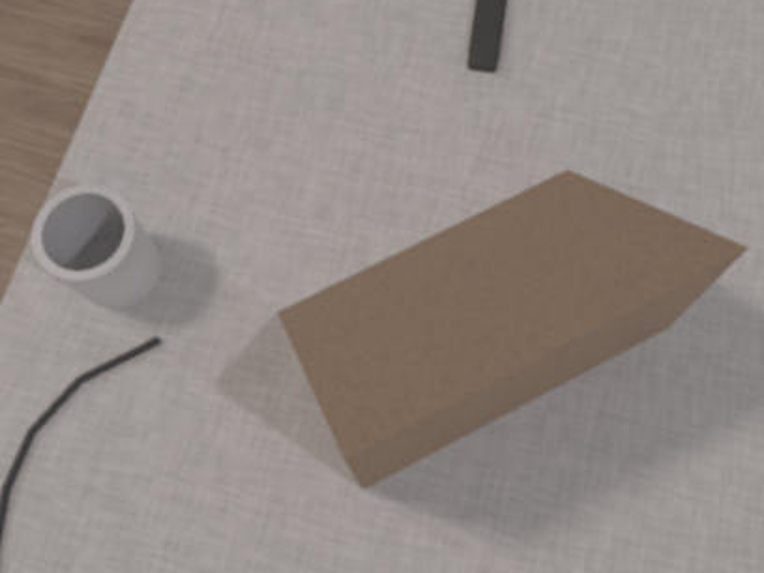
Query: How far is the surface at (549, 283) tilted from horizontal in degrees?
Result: about 51 deg
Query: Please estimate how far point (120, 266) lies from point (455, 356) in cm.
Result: about 11.8 cm
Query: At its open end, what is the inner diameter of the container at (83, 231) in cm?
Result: about 2.7 cm
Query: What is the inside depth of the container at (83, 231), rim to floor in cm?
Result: about 3.4 cm
